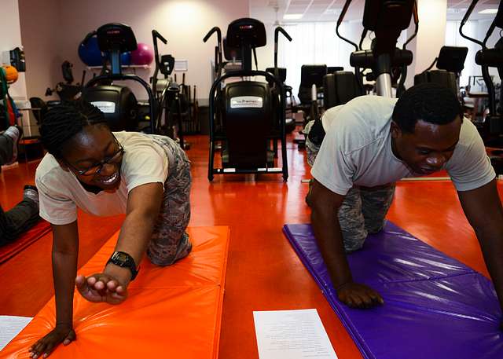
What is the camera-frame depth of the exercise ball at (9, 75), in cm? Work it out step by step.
Opposite edges: (6, 65), (12, 83)
Actual size across the line of sight ≈ 25.4 cm
Size in the image = sqrt((12 - 6)^2 + (83 - 65)^2) = 19 px
Focal length ≈ 390 px
Depth = focal length * actual size / size in the image = 390 * 25.4 / 19 = 521.4 cm
